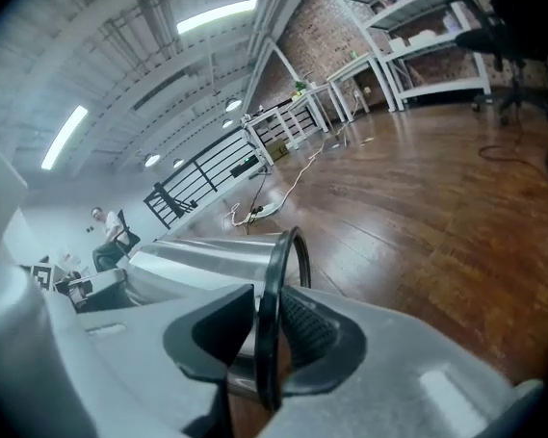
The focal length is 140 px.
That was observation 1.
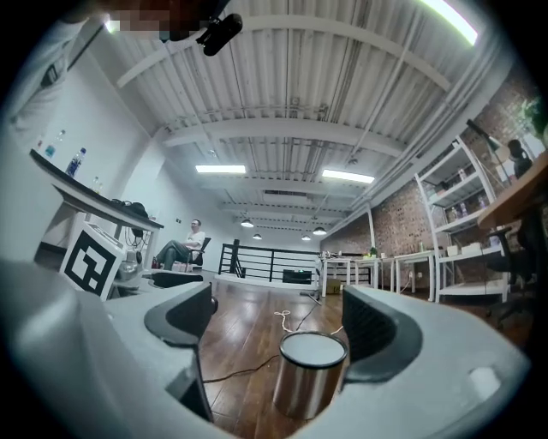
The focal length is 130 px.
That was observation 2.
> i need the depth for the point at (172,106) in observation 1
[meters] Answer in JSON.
{"answer_m": 2.94}
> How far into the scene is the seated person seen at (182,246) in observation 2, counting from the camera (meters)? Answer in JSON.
{"answer_m": 1.89}
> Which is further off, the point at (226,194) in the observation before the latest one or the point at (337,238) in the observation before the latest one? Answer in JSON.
{"answer": "point at (226,194) in the observation before the latest one"}
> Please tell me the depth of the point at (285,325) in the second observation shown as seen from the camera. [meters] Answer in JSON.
{"answer_m": 1.01}
